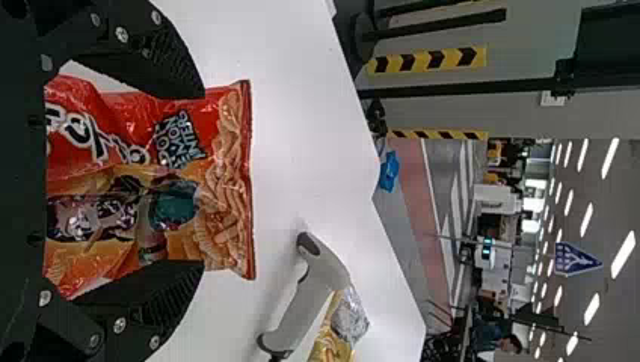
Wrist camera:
**Find the distance between the surface at 432,195 and the camera.
[1] 4.77 meters
[2] 9.80 meters**
1

**Depth estimate for the scanner at pixel 310,297, please.
[1] 0.15 meters
[2] 0.25 meters
[3] 0.09 meters
[4] 0.43 meters**
4

**In terms of depth, which comes first from the camera: the surface at 566,196 or the surface at 347,107?
[1] the surface at 347,107
[2] the surface at 566,196**
1

**Verify: the surface at 388,178 has smaller depth from the camera than the surface at 639,211.
[1] No
[2] Yes**
2

